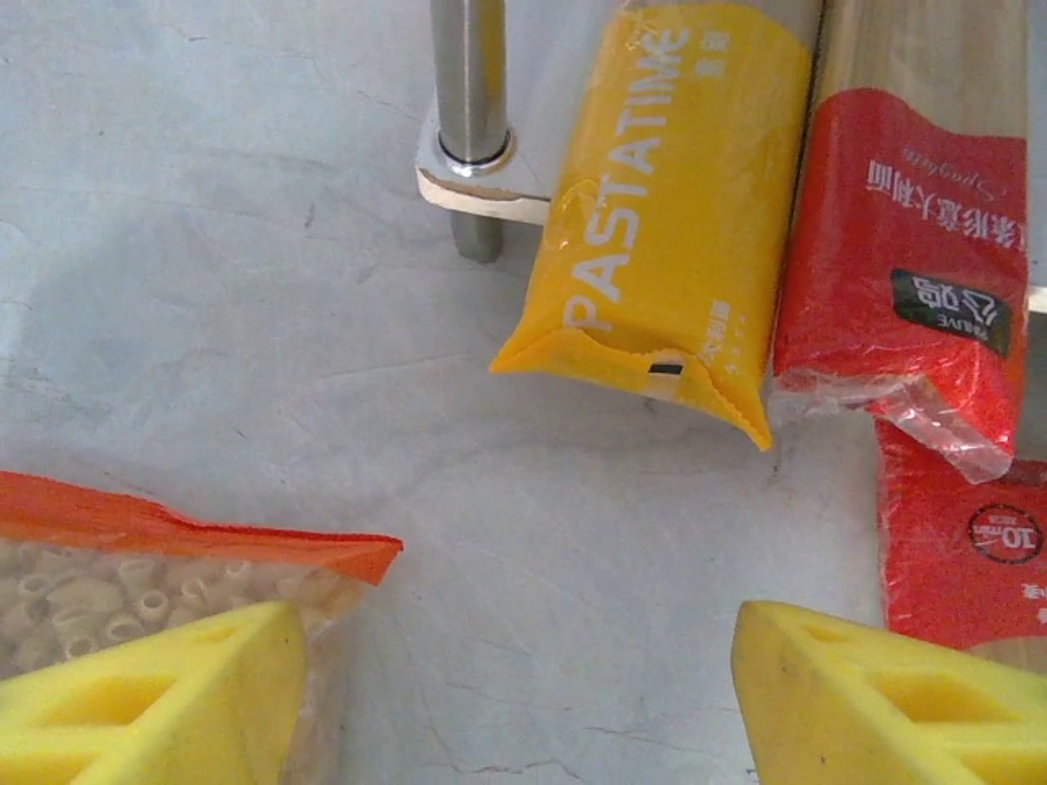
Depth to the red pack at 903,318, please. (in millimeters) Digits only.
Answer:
179
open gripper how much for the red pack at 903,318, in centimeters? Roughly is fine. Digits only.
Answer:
7
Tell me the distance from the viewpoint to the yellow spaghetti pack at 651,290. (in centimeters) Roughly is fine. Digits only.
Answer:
18
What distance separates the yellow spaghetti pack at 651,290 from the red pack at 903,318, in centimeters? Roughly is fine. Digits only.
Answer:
7
